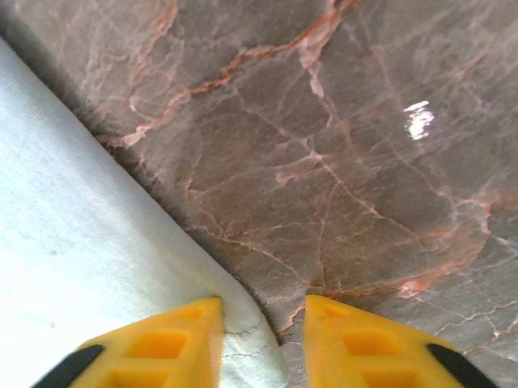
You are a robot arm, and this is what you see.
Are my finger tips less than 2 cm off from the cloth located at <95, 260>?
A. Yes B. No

B

